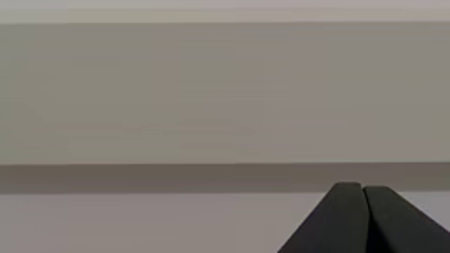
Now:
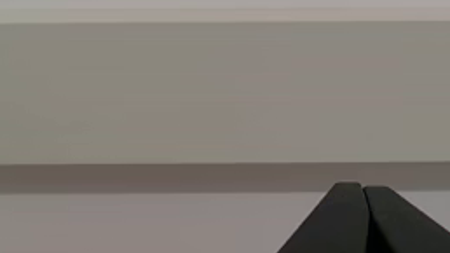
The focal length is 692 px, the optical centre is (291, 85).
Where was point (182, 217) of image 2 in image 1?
out of view
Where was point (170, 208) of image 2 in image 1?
out of view
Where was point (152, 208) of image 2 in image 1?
out of view
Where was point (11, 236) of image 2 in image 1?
out of view
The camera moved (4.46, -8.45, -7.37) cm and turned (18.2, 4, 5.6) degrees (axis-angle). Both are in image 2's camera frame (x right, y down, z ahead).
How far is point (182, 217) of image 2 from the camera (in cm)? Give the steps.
Same point in image 1: out of view, so can't triangulate
Depth by eye ≈ 42.4 cm
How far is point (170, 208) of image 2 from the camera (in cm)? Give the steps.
Same point in image 1: out of view, so can't triangulate
Depth by eye ≈ 42.3 cm
